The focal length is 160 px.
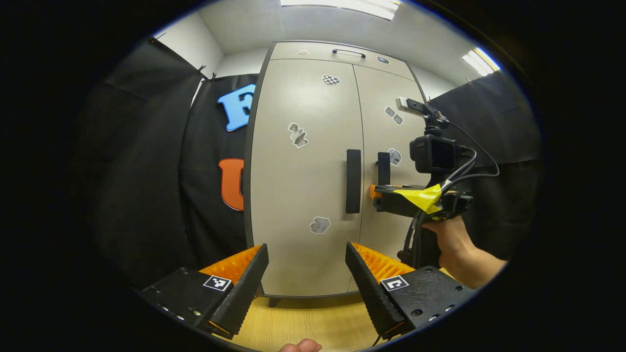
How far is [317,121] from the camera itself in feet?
1.040

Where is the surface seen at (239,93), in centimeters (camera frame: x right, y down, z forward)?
(-38.6, -51.4, 65.3)

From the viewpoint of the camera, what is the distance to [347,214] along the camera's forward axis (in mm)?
324

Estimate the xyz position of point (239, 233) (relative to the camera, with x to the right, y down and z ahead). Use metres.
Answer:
(-0.330, 0.291, 0.621)

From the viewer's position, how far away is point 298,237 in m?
0.314

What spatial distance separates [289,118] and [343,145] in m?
0.134

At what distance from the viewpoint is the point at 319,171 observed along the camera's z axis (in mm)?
318

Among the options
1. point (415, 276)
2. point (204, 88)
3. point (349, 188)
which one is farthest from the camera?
point (204, 88)

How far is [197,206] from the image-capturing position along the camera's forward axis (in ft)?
1.895

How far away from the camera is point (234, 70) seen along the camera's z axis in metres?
0.664

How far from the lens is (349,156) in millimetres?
293

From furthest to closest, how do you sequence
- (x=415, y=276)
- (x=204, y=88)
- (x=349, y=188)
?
1. (x=204, y=88)
2. (x=349, y=188)
3. (x=415, y=276)

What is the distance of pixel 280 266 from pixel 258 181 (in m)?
0.235

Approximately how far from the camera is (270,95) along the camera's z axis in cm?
30.3

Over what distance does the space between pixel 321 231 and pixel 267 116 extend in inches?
11.95

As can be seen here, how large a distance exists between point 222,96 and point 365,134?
787mm

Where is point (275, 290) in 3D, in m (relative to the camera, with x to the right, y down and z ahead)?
(-0.099, 0.345, 0.312)

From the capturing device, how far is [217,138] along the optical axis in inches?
24.58

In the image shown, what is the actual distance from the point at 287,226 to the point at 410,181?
31.7cm

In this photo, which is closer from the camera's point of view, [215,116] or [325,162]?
[325,162]

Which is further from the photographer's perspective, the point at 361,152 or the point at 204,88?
the point at 204,88

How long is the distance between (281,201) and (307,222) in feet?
0.245

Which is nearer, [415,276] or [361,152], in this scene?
[415,276]
